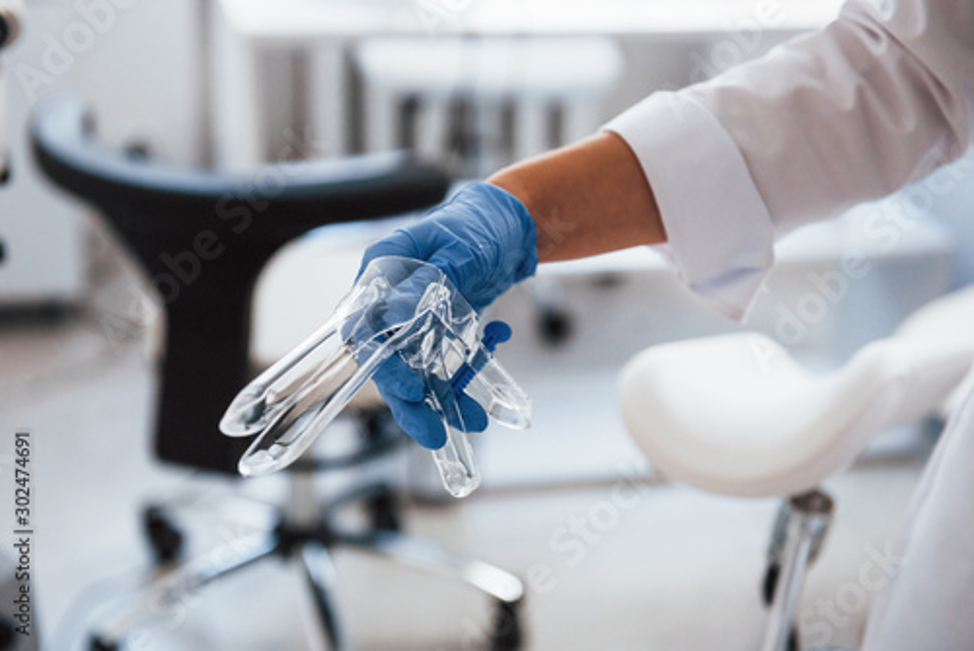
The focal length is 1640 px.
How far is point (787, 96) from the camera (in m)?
1.143
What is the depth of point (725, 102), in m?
1.147
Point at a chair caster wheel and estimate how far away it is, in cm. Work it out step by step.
Location: (162, 535)
Endpoints: (150, 507), (174, 560)
Apparent size = √((174 − 150)² + (560 − 507)²) = 58 px
Actual size ≈ 6.7 cm
Distance = focal length × actual size ÷ apparent size = 1640 × 6.7 ÷ 58 = 189.4 cm
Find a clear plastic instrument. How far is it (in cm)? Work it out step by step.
Location: (361, 347)
Endpoints: (224, 414), (509, 336)
Apparent size = √((509 − 224)² + (414 − 336)²) = 295 px
Actual size ≈ 18.3 cm
Distance = focal length × actual size ÷ apparent size = 1640 × 18.3 ÷ 295 = 101.7 cm
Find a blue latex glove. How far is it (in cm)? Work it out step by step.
Location: (474, 269)
Endpoints: (408, 433), (491, 186)
Apparent size = √((491 − 408)² + (433 − 186)²) = 261 px
Actual size ≈ 17.2 cm
Distance = focal length × actual size ÷ apparent size = 1640 × 17.2 ÷ 261 = 108.1 cm
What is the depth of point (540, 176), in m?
1.141
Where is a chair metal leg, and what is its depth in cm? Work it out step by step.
Location: (441, 562)
Endpoints: (341, 536), (523, 591)
Apparent size = √((523 − 341)² + (591 − 536)²) = 190 px
Actual size ≈ 20.6 cm
Distance = focal length × actual size ÷ apparent size = 1640 × 20.6 ÷ 190 = 177.8 cm
